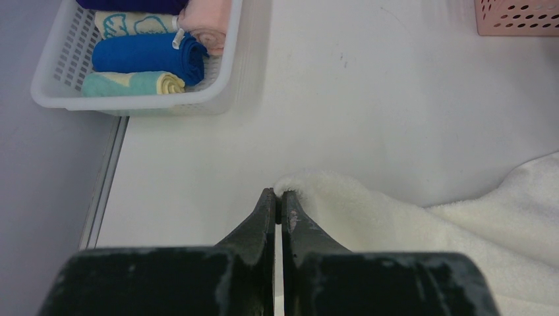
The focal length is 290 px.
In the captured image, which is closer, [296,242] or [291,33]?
[296,242]

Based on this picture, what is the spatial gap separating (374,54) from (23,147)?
1.590 feet

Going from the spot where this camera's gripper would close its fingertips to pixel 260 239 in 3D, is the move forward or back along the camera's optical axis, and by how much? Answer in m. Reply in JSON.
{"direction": "back", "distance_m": 0.067}

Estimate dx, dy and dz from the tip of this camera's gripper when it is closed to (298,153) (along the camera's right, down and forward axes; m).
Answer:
(0.022, -0.026, 0.239)

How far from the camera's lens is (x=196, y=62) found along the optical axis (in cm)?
41.8

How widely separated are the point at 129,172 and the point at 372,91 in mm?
370

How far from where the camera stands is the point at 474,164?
352 millimetres

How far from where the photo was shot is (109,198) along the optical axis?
40.6cm

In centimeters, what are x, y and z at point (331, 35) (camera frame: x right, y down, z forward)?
(7.5, -19.4, 44.4)

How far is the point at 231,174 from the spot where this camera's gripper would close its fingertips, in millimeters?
252

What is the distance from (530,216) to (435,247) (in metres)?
0.12

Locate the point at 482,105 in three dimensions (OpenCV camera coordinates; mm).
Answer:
(265, -72, 377)

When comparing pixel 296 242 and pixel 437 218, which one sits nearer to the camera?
pixel 296 242

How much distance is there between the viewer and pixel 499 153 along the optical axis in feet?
1.16

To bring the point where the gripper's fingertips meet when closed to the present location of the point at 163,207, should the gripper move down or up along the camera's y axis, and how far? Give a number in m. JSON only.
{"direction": "down", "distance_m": 0.047}

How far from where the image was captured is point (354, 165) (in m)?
0.37

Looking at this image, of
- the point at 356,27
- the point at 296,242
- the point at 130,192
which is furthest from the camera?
the point at 356,27

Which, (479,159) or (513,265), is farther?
(479,159)

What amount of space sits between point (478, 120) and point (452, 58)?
0.329 feet

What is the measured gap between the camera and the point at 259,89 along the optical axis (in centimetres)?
43.0

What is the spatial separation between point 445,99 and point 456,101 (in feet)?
0.04

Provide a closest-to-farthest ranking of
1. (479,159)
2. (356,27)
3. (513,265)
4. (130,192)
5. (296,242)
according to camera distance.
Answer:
(296,242) → (513,265) → (479,159) → (130,192) → (356,27)

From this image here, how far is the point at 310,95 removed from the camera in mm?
415

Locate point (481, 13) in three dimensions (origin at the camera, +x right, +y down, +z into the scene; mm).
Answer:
(280, -206, 400)

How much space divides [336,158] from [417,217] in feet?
0.39

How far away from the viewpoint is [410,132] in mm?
377

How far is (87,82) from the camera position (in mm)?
388
